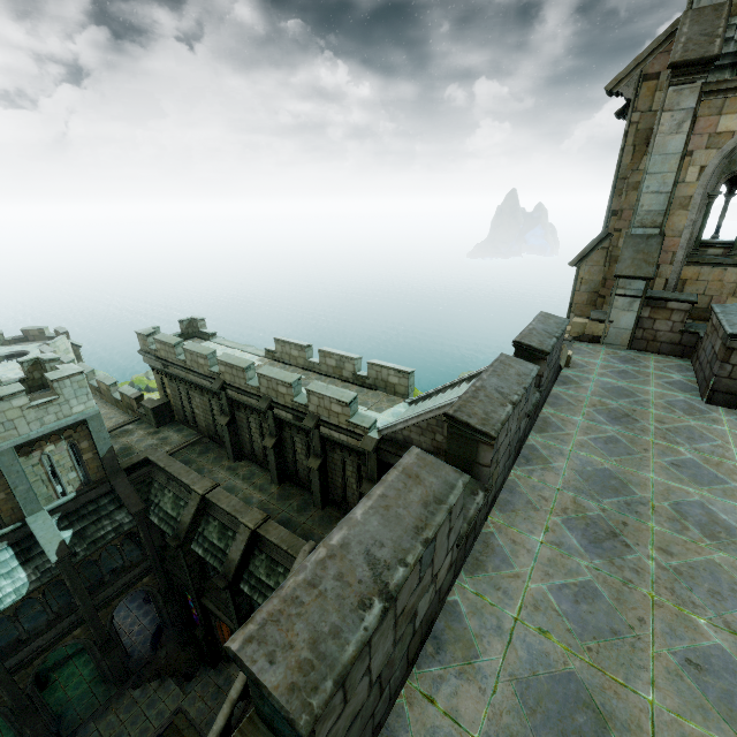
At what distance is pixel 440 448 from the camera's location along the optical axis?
12445 millimetres

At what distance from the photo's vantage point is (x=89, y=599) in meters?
17.4

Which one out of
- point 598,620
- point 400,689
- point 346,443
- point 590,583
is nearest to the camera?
point 400,689

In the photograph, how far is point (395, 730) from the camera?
125 inches

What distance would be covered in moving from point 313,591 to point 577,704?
281 centimetres

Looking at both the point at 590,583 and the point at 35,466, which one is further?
the point at 35,466

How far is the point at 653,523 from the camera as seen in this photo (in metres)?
5.14

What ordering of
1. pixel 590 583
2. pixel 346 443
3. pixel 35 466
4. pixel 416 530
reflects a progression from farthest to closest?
pixel 35 466 → pixel 346 443 → pixel 590 583 → pixel 416 530

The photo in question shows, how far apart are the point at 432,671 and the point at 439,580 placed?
0.80 m

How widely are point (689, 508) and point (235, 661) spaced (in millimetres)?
6349

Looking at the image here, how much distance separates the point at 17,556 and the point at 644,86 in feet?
90.9

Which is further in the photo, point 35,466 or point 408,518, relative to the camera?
point 35,466

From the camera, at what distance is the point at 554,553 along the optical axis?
4734 millimetres

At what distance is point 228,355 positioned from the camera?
18250 millimetres

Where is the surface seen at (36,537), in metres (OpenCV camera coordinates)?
(-14.16, 7.19, 15.70)

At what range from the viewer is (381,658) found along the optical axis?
2.75m

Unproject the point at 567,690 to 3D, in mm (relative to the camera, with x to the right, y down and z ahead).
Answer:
(1836, 2975, 3406)

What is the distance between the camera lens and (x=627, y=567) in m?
4.54

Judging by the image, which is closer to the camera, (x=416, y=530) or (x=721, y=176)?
(x=416, y=530)

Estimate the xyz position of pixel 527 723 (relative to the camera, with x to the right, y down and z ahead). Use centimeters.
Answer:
(138, 308, 319)

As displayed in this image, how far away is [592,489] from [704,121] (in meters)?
9.77

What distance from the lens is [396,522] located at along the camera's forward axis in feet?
10.2

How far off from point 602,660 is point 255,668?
351 cm
